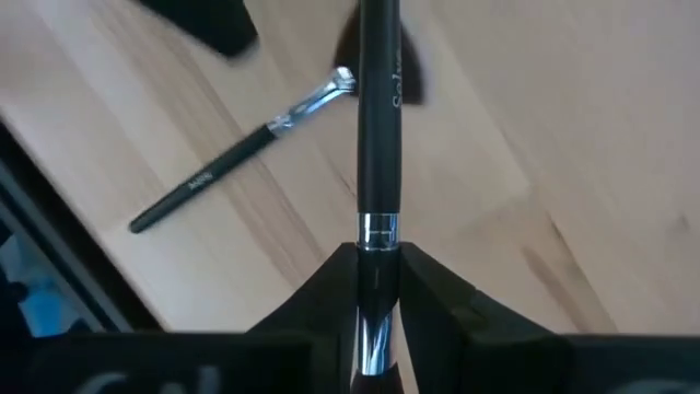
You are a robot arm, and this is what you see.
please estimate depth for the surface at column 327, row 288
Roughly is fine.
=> Approximately 7 centimeters.
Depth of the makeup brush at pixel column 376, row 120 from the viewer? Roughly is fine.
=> Approximately 9 centimeters.
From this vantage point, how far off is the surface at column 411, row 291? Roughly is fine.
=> Approximately 8 centimeters.
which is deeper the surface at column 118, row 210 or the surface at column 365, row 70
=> The surface at column 118, row 210.
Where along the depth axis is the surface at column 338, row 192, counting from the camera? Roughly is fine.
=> Approximately 16 centimeters.
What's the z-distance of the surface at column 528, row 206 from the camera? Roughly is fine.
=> Approximately 16 centimeters.
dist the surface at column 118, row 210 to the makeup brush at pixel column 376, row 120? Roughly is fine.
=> Approximately 14 centimeters.
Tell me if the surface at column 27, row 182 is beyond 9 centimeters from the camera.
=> Yes.
